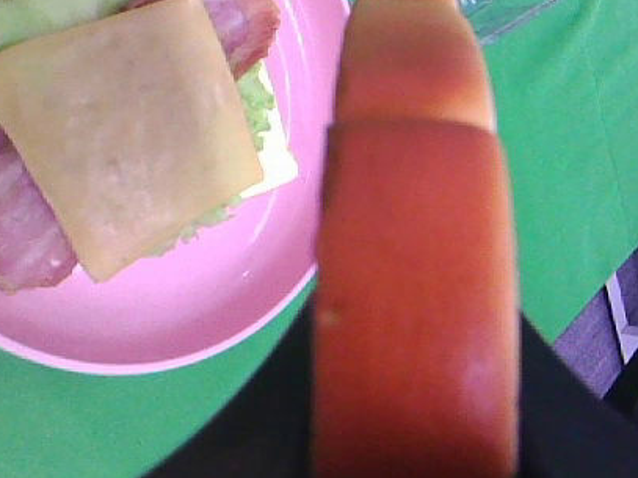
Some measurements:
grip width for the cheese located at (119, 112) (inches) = 3
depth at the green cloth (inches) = 11
